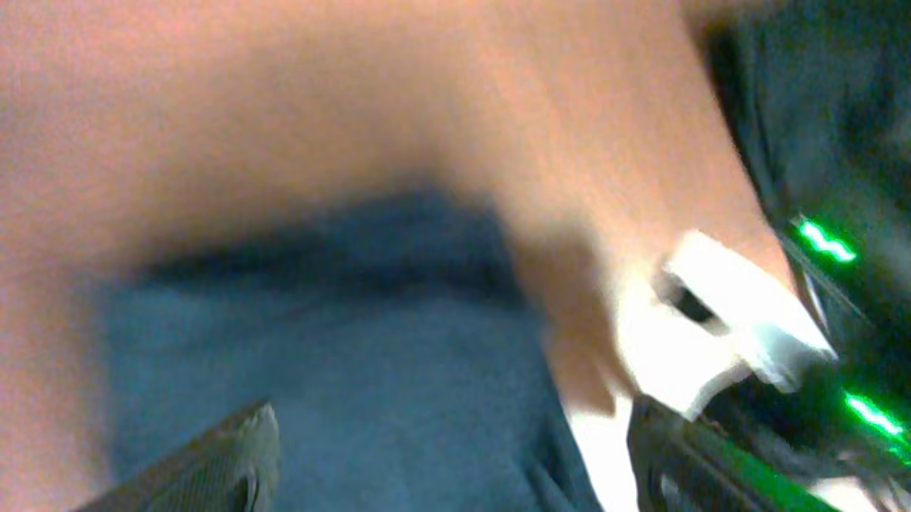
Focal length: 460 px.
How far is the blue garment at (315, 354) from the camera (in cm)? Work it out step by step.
Physical span ≈ 25.7 cm
Endpoints: (109, 357), (542, 351)
Span in the image = √((542 - 109)² + (357 - 351)²) = 433 px
Depth = focal length × physical span / span in the image = 460 × 25.7 / 433 = 27.3 cm
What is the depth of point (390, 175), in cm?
30.1
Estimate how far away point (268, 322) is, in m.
0.270
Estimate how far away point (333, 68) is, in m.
0.295
